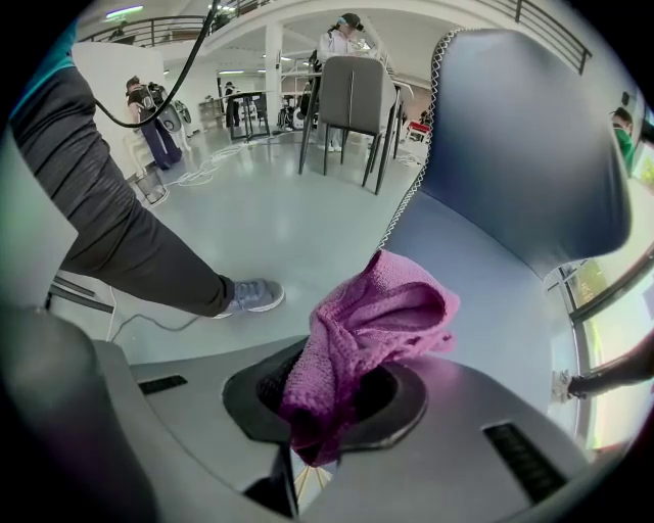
Q1. What's the camera depth reading for the point at (340,247)? A rough figure will do.
A1. About 30 inches

Q2. How far does the point at (223,318) lie from the point of view of this shot? A rough figure will do.
A2. About 19 inches

Q3. Measure the straight-line distance from the point at (262,156) to the point at (456,282). A rough figure will do.
A3. About 77 inches

Q4. I want the one farther from the camera, the point at (262,156) or the point at (190,222).
A4. The point at (262,156)

Q5. Can you tell how far the point at (203,242) is from the camera? A rough figure will do.
A5. About 27 inches

Q6. How far is the point at (456,282) from where the picture was taken? A rough figure will do.
A6. About 6 inches

Q7. What's the depth to the point at (409,167)? A rough figure will do.
A7. About 68 inches

Q8. What's the spatial distance between the point at (340,247) and the point at (190,222)? A rough figure will do.
A8. About 38 inches

